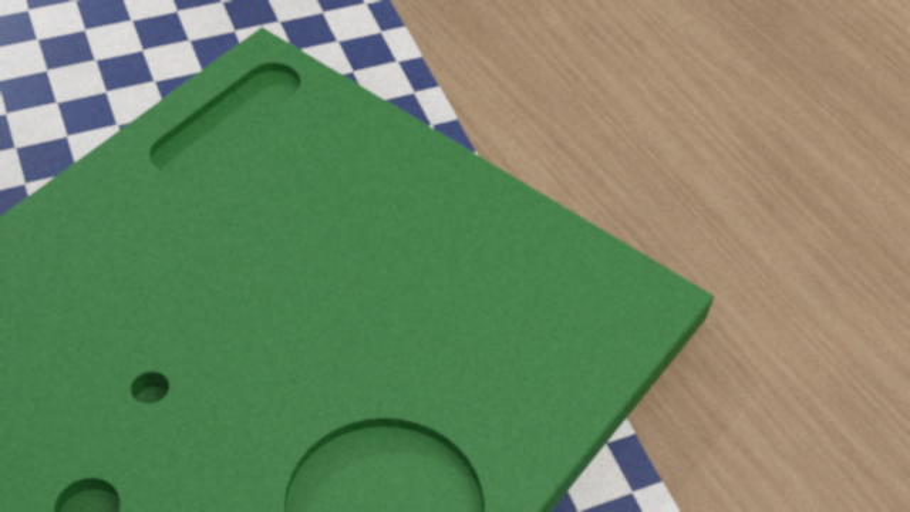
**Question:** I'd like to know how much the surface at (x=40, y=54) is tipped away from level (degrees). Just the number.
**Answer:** 0

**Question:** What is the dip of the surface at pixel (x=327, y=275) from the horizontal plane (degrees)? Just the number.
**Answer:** 0

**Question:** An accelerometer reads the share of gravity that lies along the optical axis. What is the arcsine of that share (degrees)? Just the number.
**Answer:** 51

